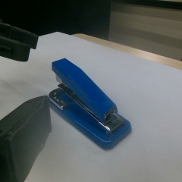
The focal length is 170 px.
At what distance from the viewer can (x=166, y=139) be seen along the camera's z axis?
192 millimetres

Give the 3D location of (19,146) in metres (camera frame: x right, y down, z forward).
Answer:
(-0.026, 0.021, 0.064)

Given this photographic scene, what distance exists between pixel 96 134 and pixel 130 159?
48mm

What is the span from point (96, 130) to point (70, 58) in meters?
0.253

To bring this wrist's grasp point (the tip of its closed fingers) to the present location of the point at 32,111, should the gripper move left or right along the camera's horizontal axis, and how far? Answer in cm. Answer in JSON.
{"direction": "left", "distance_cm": 4.8}

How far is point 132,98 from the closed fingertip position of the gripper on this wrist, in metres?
0.162

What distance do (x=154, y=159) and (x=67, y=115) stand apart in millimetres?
121

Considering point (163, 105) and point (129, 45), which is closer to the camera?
point (163, 105)

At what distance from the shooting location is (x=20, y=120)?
0.224 ft

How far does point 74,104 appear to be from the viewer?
0.764 ft

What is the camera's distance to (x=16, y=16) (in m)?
0.834

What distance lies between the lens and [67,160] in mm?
179

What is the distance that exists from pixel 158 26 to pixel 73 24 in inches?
29.10

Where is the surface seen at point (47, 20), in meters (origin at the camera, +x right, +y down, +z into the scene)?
(-0.238, -0.392, 0.943)

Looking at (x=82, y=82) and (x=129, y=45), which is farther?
(x=129, y=45)

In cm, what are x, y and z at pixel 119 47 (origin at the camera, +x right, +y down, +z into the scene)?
(9.2, -14.1, 52.5)

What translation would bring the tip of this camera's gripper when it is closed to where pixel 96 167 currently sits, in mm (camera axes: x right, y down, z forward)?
(-17, 72, 59)

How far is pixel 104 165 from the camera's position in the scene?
17.0cm

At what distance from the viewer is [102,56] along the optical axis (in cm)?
41.6

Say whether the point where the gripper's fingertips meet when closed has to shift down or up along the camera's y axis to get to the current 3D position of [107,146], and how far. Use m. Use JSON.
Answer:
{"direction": "down", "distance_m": 0.056}

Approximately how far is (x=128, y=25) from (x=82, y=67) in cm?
131.3

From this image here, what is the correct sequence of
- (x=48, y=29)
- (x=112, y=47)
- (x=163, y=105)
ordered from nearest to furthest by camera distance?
(x=163, y=105)
(x=112, y=47)
(x=48, y=29)

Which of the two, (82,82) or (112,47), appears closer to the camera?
(82,82)

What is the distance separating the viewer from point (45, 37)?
1.861 ft

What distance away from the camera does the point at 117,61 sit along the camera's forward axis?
386 mm

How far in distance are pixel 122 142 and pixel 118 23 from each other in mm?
1553

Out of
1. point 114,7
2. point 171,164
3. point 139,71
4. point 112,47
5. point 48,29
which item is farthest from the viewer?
point 114,7
